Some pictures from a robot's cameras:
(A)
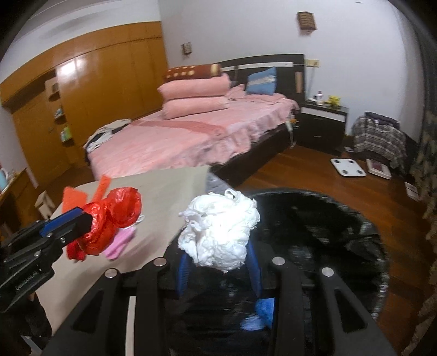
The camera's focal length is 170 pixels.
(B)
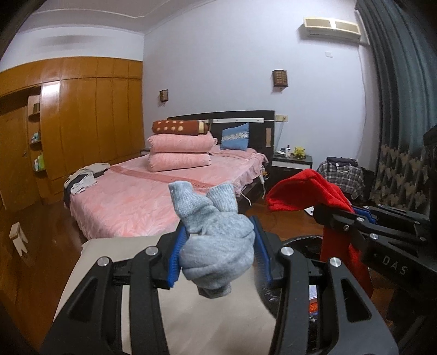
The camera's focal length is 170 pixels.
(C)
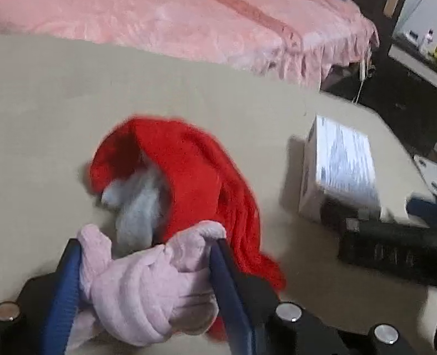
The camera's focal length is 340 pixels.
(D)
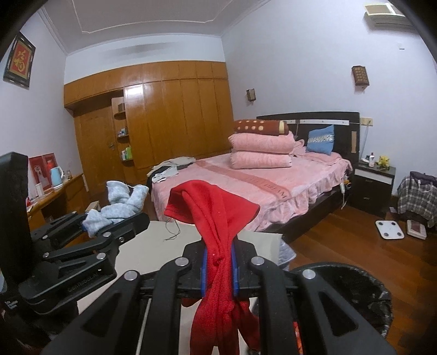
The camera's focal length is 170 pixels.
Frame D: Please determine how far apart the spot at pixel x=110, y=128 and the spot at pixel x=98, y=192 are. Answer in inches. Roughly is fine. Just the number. 58
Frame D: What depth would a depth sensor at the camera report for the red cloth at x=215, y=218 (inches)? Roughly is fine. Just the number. 4
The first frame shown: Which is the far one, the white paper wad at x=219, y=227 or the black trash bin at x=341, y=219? black trash bin
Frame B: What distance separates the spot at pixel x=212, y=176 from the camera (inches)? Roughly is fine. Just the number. 53
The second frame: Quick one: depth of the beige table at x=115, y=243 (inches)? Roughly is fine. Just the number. 20
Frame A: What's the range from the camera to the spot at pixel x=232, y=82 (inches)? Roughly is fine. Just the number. 81
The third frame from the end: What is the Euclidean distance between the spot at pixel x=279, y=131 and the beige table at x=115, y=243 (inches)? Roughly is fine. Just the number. 85
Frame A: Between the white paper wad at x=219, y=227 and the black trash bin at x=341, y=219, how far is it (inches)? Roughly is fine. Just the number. 11
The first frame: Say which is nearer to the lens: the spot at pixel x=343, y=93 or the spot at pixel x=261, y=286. spot at pixel x=261, y=286
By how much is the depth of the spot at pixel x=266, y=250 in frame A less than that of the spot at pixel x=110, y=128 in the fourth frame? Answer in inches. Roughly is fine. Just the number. 113
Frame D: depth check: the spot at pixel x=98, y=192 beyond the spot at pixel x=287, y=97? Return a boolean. True
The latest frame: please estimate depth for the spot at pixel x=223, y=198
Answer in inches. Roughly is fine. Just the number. 5
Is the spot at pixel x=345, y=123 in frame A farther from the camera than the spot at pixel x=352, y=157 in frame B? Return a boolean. False
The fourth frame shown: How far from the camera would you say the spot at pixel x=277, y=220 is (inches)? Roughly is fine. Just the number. 40
